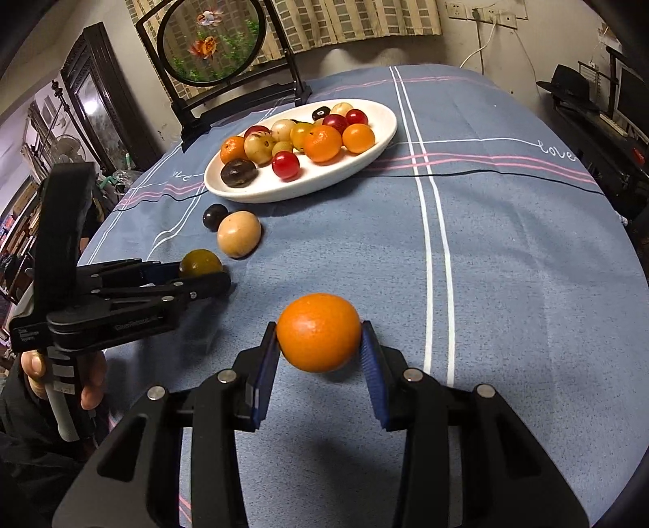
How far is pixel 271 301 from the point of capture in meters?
0.180

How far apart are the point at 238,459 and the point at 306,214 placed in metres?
0.207

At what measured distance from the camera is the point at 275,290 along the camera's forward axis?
18.6 centimetres

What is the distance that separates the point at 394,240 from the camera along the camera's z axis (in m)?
0.181

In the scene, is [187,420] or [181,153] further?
[181,153]

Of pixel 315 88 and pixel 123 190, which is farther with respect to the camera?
pixel 123 190

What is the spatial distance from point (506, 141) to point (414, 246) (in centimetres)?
20.4

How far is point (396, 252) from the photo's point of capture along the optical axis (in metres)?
0.174

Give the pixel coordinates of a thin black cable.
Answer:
[485,170]

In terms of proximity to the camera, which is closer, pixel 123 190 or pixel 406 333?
pixel 406 333

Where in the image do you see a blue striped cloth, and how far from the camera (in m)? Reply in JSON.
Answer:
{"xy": [507, 264], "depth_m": 0.137}

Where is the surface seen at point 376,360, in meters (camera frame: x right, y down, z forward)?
(0.021, 0.035, 0.087)

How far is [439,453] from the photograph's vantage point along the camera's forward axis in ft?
0.140

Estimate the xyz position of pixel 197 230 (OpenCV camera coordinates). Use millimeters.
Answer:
(-153, -43, 279)

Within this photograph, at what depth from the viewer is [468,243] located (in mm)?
159

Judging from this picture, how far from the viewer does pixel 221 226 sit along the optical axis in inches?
8.55

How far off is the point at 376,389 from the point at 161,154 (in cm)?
201.5

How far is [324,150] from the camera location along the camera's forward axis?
0.250 meters

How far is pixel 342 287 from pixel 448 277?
73 millimetres
